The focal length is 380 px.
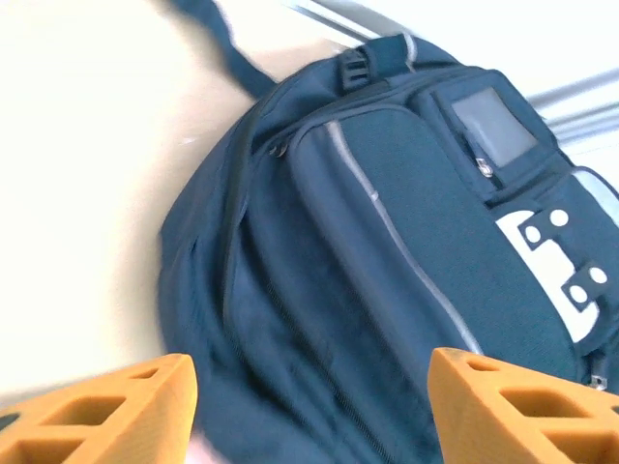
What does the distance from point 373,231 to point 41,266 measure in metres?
0.166

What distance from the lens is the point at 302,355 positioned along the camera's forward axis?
19.8 cm

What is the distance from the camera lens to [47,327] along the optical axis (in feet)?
0.562

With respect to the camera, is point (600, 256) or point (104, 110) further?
point (600, 256)

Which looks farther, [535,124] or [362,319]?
[535,124]

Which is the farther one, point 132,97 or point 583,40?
point 583,40

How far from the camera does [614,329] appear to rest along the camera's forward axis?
0.292 metres

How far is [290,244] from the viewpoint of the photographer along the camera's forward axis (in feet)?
0.670

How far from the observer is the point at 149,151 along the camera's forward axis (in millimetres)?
212

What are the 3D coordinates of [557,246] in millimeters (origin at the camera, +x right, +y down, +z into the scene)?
(210, 12, 315)

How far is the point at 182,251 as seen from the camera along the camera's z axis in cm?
18.7

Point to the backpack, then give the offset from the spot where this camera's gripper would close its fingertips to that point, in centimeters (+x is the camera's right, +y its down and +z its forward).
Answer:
(386, 243), offset (4.4, -2.8, 12.2)

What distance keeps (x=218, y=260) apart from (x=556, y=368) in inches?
9.23

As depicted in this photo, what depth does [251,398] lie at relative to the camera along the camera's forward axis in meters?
0.189

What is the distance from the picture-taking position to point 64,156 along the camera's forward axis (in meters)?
0.184

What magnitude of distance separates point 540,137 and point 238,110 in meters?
0.308

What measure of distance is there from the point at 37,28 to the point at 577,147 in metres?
0.798

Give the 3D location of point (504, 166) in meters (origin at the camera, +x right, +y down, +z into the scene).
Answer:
(0.177, -0.058, 0.336)
